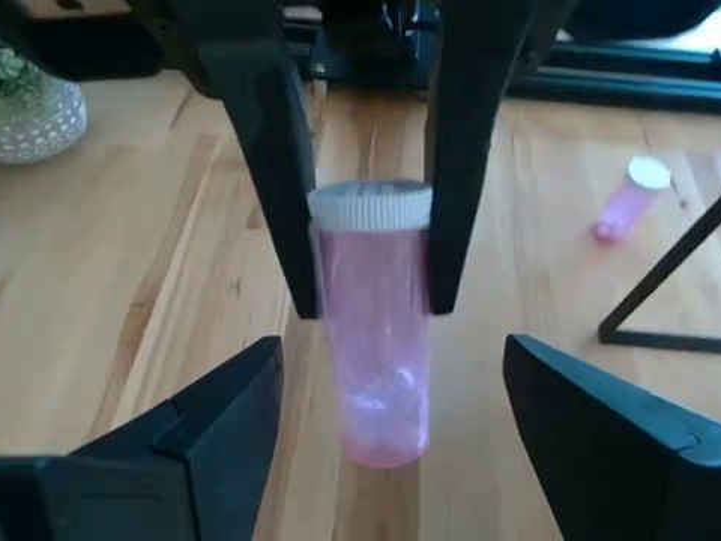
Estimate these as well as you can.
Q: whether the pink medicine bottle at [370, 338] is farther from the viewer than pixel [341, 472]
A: No
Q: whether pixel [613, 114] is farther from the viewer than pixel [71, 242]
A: Yes
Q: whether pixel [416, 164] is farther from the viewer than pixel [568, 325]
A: Yes
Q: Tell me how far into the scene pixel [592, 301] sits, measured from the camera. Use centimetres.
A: It's roughly 33.1 centimeters from the lens.
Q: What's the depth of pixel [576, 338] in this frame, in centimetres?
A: Approximately 31.5 centimeters.
